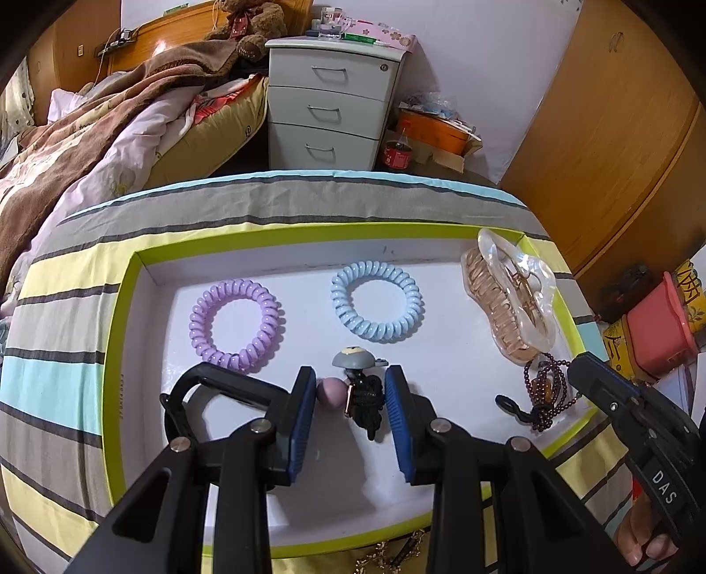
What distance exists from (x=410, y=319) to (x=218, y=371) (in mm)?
106

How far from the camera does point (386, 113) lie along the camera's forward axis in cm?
70.0

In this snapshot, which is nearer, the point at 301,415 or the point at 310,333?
the point at 301,415

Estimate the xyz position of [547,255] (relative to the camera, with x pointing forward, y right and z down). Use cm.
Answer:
(22.8, 21.0, -5.1)

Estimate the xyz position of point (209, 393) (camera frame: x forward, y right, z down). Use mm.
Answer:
(119, -70, 45)

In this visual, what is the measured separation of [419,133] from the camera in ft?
2.860

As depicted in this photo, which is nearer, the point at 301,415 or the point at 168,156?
the point at 301,415

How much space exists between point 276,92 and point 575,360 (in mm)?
946

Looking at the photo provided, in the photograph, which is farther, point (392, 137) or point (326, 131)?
point (392, 137)

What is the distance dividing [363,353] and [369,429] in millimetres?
36

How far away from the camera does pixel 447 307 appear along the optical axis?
0.169m

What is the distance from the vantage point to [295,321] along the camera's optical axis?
14.7cm

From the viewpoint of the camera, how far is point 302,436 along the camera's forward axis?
0.272 feet

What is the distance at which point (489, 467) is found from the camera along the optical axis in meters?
0.063

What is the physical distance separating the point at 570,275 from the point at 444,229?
0.189 m

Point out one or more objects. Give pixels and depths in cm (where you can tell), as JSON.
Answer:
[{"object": "grey charm", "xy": [366, 404], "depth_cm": 11.7}, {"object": "purple coil hair tie", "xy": [234, 320]}, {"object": "blue coil hair tie", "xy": [377, 300]}, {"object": "gold chain", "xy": [388, 557]}, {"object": "bed", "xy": [88, 146]}]

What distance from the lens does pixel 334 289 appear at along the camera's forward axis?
0.507 ft

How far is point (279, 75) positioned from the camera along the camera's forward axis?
587mm
